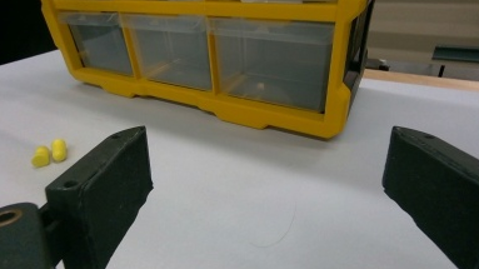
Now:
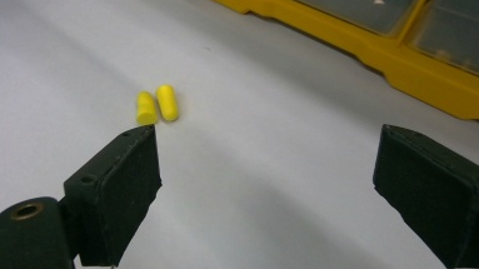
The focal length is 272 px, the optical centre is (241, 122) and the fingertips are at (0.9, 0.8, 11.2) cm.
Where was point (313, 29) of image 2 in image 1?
[171, 96]
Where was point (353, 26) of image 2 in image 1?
[191, 89]
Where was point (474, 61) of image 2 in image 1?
[262, 95]
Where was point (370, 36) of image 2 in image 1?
[201, 93]
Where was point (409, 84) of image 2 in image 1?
[228, 115]
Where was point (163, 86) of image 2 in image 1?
[56, 140]
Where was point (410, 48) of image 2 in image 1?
[223, 94]
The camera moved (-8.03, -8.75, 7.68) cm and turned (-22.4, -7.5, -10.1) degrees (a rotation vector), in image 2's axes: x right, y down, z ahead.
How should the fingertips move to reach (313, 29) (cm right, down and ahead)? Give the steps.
Match in image 1: (171, 96)
Lens distortion: small
Without the rotation = (171, 96) rotated by (22.4, 7.5, 10.1) degrees = (218, -30)
Shift in x = 218 − 313 = -95 px
Pixels from centre = 218 − 241 = -23 px
Depth = (focal length × move right − pixels from centre × move ahead) ÷ shift = (272 × (-8.03) − (-23) × 7.68) ÷ (-95) = (-2184.16 − (-176.64)) ÷ (-95) = -2007.52 ÷ (-95) = 21.1 cm
Right of the camera = (x − centre x) × depth ÷ focal length = (313 − 241) × 21.1 ÷ 272 = 5.6 cm
Down from the camera = (y − centre y) × depth ÷ focal length = (29 − 122) × 21.1 ÷ 272 = -7.2 cm
Offset = (right, down, depth) − fingertips = (5.6, -7.2, 21.1) − (0.9, 0.8, 11.2) = (4.7, -8.0, 9.9) cm
Would closing now pinch that exact spot? no
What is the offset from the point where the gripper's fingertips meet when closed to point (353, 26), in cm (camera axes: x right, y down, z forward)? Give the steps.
Match in image 1: (191, 89)
Lens distortion: small
Without the rotation = (191, 89) rotated by (22.4, 7.5, 10.1) degrees = (241, -35)
Shift in x = 241 − 353 = -112 px
Pixels from centre = 241 − 241 = 0 px
Depth = (focal length × move right − pixels from centre × move ahead) ÷ shift = (272 × (-8.03) − 0 × 7.68) ÷ (-112) = (-2184.16 − 0) ÷ (-112) = -2184.16 ÷ (-112) = 19.5 cm
Right of the camera = (x − centre x) × depth ÷ focal length = (353 − 241) × 19.5 ÷ 272 = 8.0 cm
Down from the camera = (y − centre y) × depth ÷ focal length = (26 − 122) × 19.5 ÷ 272 = -6.9 cm
Offset = (right, down, depth) − fingertips = (8.0, -6.9, 19.5) − (0.9, 0.8, 11.2) = (7.1, -7.7, 8.3) cm
Would closing now pinch that exact spot? no
